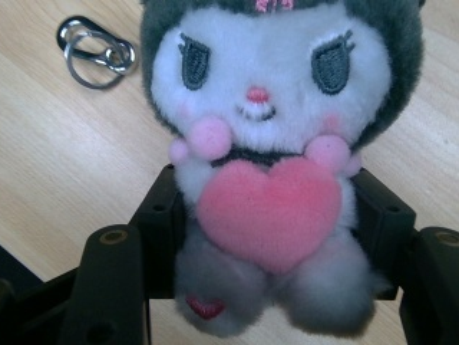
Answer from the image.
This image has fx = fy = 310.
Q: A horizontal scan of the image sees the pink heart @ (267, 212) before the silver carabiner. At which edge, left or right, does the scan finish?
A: Left.
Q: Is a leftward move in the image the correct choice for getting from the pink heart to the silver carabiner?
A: Yes.
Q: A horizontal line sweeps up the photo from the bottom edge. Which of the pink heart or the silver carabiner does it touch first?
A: The pink heart.
